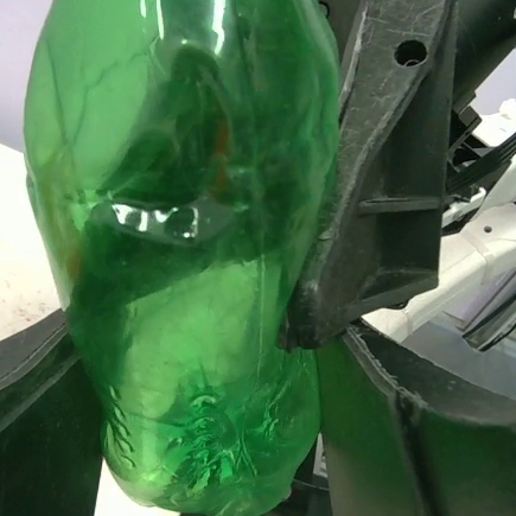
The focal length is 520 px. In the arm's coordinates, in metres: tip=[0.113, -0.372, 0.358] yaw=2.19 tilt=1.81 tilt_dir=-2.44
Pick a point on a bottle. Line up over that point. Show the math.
Bottle: at (182, 113)
Going straight down, the gripper lands: below the image
Gap right in the image ≈ -0.024 m
Gap up in the image ≈ -0.037 m (measured parallel to the ground, though from here the point appears above the landing spot)
Image right, in the arm's axes = (cos(yaw), sin(yaw)) = (cos(2.19), sin(2.19)) = (-0.580, 0.814)
Image up, in the arm's axes = (-sin(yaw), cos(yaw)) = (-0.814, -0.580)
Move = gap right × image right + gap up × image up = -0.024 × (-0.580, 0.814) + (-0.037) × (-0.814, -0.580) = (0.044, 0.002) m
Goal = tip + move = (0.113, -0.372) + (0.044, 0.002) = (0.157, -0.370) m
Distance to move = √(0.044² + 0.002²) = 0.044 m
Already lined up (within 0.02 m)? 0.044 ≥ 0.02, so no
